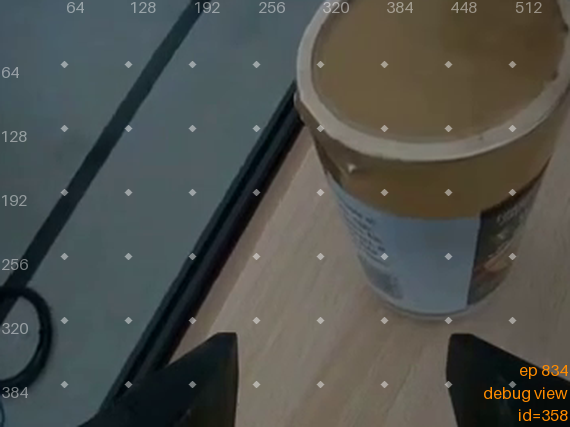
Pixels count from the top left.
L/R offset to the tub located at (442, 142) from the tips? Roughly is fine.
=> 2 centimetres right
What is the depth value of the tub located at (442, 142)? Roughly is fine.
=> 10 centimetres
